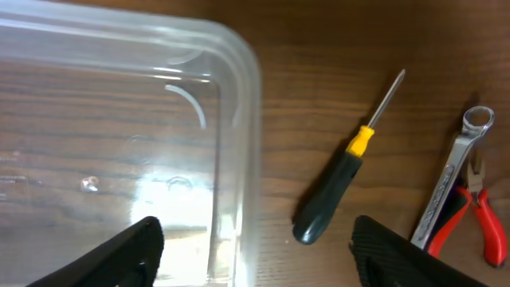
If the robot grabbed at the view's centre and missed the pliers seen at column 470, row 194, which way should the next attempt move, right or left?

right

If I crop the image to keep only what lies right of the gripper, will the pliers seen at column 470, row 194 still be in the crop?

yes

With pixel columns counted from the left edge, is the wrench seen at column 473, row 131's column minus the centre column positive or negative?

positive

